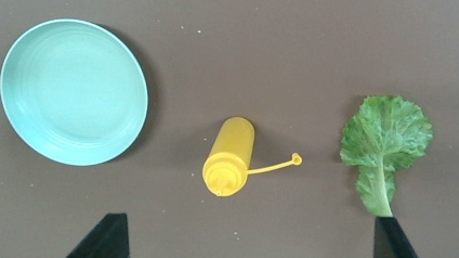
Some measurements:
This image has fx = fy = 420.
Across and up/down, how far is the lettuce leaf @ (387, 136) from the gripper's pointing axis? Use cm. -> 15.3 cm to the right, 6.9 cm down
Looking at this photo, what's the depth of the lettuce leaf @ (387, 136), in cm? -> 55.7 cm
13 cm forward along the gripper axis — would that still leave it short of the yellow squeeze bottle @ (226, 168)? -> yes
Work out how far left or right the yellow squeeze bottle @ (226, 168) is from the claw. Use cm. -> 4.4 cm to the left
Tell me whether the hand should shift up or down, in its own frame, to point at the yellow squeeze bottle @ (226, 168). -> down
